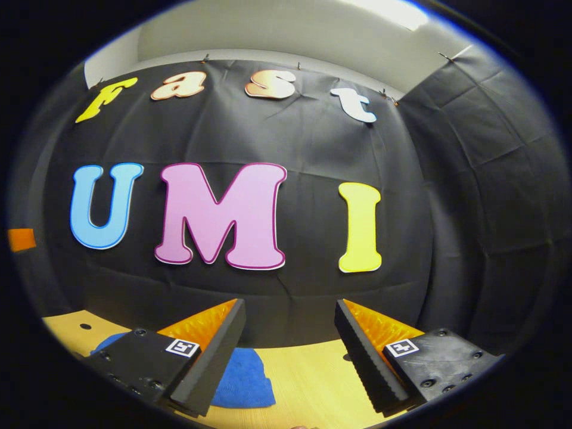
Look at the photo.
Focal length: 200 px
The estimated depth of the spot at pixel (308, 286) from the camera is 47 centimeters.
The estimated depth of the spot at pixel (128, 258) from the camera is 37 centimeters.
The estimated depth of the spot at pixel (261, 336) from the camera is 42 centimeters.
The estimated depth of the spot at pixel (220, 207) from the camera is 45 centimeters.
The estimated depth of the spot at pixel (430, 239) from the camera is 61 centimeters.
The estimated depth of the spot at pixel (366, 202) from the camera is 56 centimeters.
